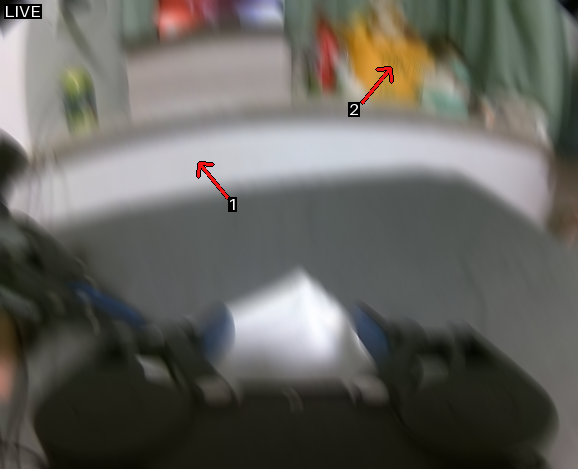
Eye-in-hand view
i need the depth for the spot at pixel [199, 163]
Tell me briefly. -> Roughly 0.443 meters from the viewpoint.
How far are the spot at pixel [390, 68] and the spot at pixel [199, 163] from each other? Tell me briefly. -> ~0.786 meters
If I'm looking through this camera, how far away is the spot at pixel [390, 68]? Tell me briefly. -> Depth: 0.763 meters.
